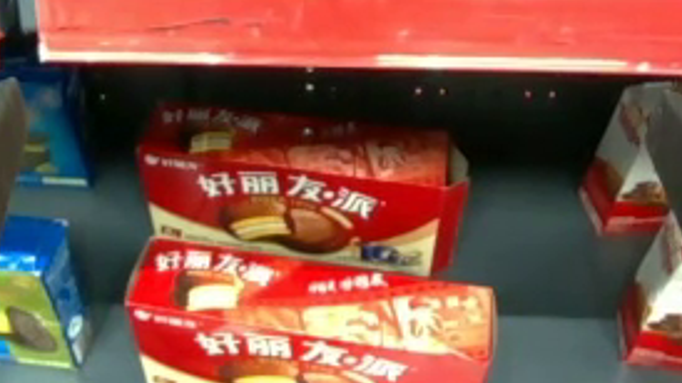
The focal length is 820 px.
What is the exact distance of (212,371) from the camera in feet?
1.773

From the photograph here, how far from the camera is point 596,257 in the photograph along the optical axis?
0.653m

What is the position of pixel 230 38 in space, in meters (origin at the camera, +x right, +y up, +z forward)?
(-0.042, 0.056, 0.290)

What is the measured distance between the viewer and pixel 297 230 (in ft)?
1.937

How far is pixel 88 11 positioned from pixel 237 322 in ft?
0.870

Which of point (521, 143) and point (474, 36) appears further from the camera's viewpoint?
point (521, 143)

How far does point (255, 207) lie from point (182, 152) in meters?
0.066

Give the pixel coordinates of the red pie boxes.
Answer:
(302, 274)

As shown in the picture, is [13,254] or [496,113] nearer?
[13,254]

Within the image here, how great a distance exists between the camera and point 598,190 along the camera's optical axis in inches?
26.59

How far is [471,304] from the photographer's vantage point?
1.676 ft

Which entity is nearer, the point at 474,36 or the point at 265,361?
the point at 474,36

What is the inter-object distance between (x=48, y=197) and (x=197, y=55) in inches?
16.23

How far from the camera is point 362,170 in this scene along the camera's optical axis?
0.554 m

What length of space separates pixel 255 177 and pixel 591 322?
0.274m

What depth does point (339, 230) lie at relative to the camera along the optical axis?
587mm

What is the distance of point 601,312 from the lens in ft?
2.056

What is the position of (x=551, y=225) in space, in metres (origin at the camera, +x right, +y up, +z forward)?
(0.169, -0.026, 0.670)
